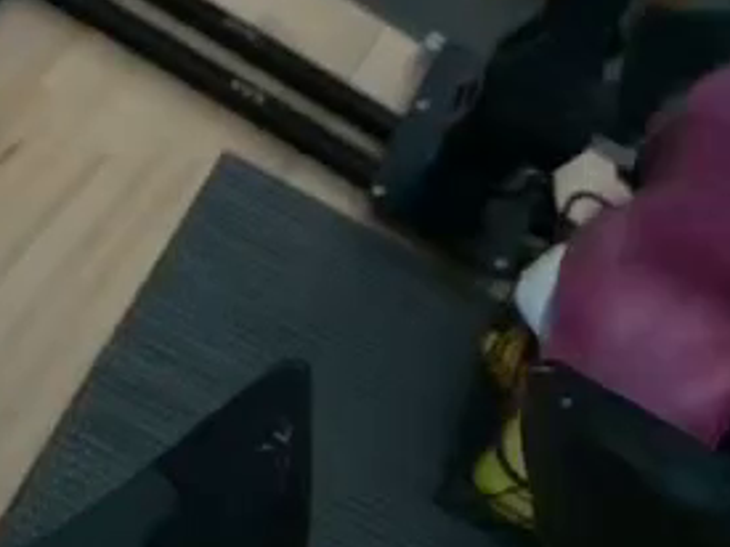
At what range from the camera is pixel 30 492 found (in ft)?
1.505

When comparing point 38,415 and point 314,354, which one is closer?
point 38,415

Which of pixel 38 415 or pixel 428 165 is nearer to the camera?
pixel 38 415

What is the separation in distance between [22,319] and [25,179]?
10.3 centimetres

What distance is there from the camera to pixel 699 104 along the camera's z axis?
0.830ft

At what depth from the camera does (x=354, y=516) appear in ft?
1.723

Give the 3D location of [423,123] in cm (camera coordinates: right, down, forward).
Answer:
(4.6, -11.9, 67.9)

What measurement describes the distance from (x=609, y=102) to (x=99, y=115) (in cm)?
35.0

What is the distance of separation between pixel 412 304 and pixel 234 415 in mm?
540

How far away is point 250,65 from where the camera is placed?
2.242 ft

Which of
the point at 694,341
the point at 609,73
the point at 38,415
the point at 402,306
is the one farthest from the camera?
the point at 402,306

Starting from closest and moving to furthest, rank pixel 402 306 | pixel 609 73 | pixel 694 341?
pixel 694 341 < pixel 609 73 < pixel 402 306

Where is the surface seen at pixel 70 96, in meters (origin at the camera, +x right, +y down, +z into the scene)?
(-0.209, -0.125, 0.602)

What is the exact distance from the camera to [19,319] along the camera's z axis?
19.90 inches

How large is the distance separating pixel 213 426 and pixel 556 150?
0.542 m

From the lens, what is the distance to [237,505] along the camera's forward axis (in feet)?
0.222

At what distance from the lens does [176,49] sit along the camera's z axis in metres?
0.652

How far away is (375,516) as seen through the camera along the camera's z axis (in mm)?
531

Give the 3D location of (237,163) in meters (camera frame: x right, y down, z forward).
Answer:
(-0.094, -0.081, 0.627)

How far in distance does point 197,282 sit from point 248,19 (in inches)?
10.30

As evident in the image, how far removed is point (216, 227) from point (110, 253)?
0.076 m

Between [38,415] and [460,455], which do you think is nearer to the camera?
[38,415]

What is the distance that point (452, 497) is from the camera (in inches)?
21.97
